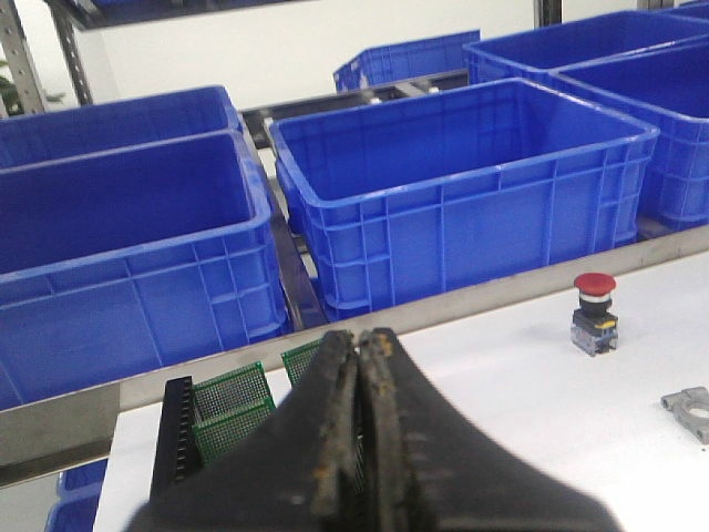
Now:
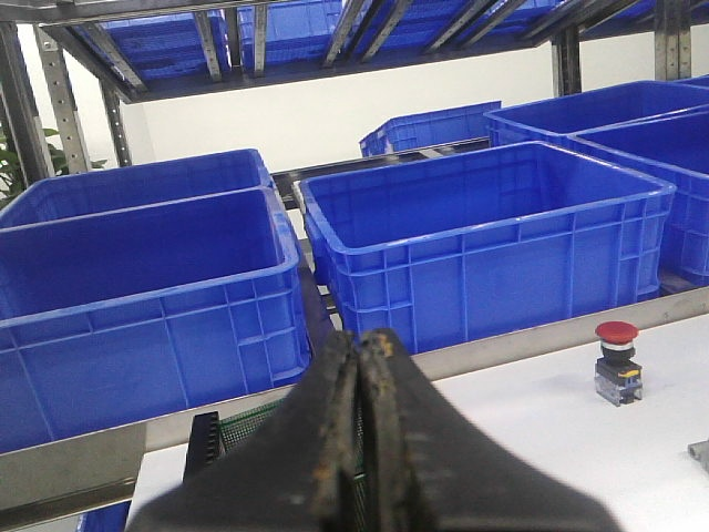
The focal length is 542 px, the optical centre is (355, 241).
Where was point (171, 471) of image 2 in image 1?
[146, 431]
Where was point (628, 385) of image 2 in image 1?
[604, 336]
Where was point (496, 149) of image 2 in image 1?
[476, 87]
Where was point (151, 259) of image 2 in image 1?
[115, 209]
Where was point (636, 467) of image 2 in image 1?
[610, 418]
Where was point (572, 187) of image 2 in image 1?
[553, 130]
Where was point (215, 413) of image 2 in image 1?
[188, 378]
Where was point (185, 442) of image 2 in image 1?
[159, 402]
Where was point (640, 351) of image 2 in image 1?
[616, 301]
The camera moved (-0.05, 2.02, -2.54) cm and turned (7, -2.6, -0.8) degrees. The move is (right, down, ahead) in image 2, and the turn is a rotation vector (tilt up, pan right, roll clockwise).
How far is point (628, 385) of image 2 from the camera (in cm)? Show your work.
Same point in image 1: (604, 336)
Lens distortion: small
Without the rotation = (604, 336) rotated by (-7, 2.6, 0.8) degrees = (641, 413)
Disparity in y = 413 - 385 = 28 px
Pixels from centre = 413 - 241 = 172 px
Depth = (focal length * move down - pixels from centre * move ahead) / disparity = (542 * 2.02 - 172 * (-2.54)) / 28 = (1094.84 - (-436.88)) / 28 = 1531.72 / 28 = 54.7 cm
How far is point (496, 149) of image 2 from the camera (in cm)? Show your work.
Same point in image 1: (476, 87)
Lens distortion: small
Without the rotation = (476, 87) rotated by (-7, 2.6, 0.8) degrees = (500, 157)
Disparity in y = 157 - 149 = 8 px, too small to triangulate
Depth: about 92.2 cm
